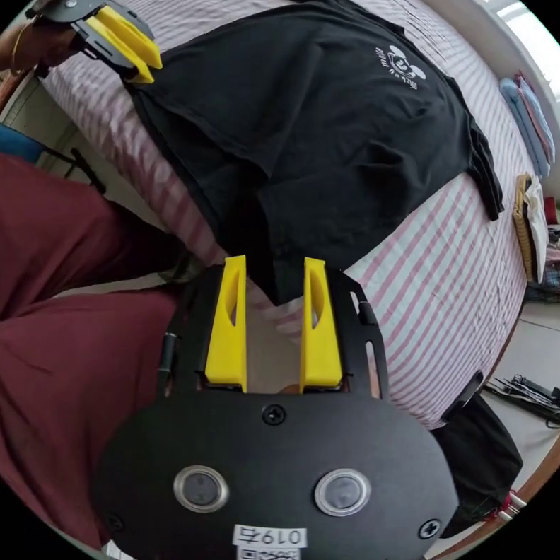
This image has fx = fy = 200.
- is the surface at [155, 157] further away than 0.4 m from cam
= No
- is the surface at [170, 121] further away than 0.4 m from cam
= No
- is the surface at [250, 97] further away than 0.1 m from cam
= Yes
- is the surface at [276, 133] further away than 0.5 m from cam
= No
